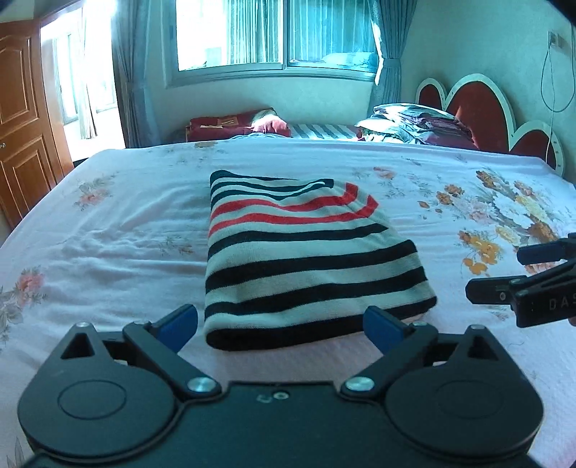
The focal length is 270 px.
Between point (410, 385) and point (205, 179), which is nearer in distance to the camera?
point (410, 385)

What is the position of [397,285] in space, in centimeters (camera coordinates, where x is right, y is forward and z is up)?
(11.3, 24.4, -4.0)

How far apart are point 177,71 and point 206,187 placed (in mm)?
1771

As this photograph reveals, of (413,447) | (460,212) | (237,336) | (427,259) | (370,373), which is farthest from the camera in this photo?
(460,212)

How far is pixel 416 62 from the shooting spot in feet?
5.37

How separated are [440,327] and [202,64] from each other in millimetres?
2232

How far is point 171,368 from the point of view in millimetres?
66

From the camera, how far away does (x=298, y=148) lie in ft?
2.04

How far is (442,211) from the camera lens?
1.421 feet

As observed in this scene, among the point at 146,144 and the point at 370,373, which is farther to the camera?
the point at 146,144

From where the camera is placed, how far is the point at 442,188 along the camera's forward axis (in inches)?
19.93

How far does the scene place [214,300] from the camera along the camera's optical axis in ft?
0.75

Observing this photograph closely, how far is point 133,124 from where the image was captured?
1579 millimetres

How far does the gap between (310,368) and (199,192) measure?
1.131ft

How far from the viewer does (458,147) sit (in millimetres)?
1098

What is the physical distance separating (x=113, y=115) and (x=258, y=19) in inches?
94.69

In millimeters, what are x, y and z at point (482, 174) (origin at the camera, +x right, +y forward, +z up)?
(577, 595, 201)

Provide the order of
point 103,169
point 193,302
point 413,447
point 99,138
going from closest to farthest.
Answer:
1. point 413,447
2. point 193,302
3. point 103,169
4. point 99,138

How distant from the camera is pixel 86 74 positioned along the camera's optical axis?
2.32 metres

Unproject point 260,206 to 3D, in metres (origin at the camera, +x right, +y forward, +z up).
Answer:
(-0.027, 0.330, 0.047)

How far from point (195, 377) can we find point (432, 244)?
0.39 metres

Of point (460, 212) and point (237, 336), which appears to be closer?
point (237, 336)

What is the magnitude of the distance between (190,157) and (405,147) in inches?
23.04
